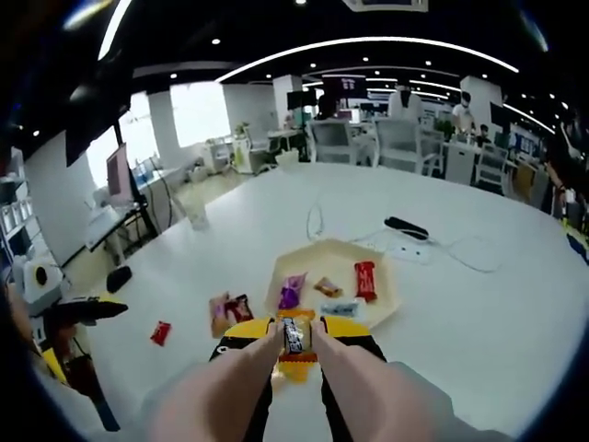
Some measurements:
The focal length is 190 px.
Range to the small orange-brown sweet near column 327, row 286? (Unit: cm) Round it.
30 centimetres.

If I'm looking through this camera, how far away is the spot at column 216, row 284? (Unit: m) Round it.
0.34 metres.

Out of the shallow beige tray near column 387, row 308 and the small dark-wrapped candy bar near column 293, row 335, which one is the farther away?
The shallow beige tray.

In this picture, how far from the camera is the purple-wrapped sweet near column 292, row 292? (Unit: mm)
283 millimetres.

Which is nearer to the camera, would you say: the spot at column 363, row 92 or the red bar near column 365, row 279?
The red bar near column 365, row 279.

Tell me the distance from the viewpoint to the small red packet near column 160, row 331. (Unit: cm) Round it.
24 centimetres.

